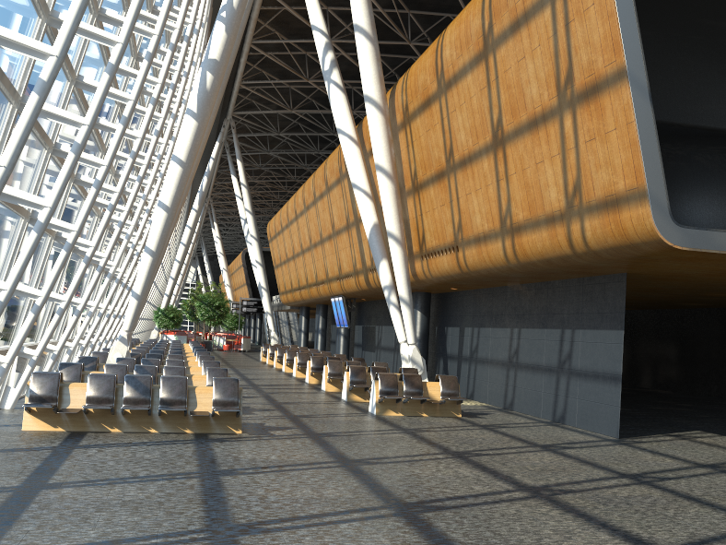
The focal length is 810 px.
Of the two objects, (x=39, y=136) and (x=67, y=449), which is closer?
(x=67, y=449)

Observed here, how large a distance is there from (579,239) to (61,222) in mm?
8074

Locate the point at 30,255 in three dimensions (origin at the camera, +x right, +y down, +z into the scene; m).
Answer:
(-4.05, -0.19, 10.15)

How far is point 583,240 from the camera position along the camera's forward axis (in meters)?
12.6

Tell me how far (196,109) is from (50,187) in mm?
6252

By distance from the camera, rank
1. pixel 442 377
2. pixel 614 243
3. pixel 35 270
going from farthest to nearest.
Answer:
pixel 442 377 > pixel 35 270 > pixel 614 243

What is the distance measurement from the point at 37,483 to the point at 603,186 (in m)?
8.37

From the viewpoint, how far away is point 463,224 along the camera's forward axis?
1749cm

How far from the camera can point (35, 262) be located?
14.7 meters

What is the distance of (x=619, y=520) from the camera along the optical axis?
7723mm

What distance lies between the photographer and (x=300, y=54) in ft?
156

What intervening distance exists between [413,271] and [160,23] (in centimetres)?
1039

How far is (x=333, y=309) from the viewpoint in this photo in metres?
34.4

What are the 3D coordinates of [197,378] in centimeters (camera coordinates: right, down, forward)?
(-325, 209, 1601)

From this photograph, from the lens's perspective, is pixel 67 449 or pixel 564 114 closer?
pixel 67 449

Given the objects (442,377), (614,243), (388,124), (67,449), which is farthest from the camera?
(388,124)

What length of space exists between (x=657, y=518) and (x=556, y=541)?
1.68m

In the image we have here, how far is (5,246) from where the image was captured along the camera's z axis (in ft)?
39.6

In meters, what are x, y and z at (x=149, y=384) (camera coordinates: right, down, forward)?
(-3.35, 1.76, 12.84)

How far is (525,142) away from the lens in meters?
14.0

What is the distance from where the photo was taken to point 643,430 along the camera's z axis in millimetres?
16129

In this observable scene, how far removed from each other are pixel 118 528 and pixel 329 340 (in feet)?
120

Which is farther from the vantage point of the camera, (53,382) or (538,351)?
(538,351)
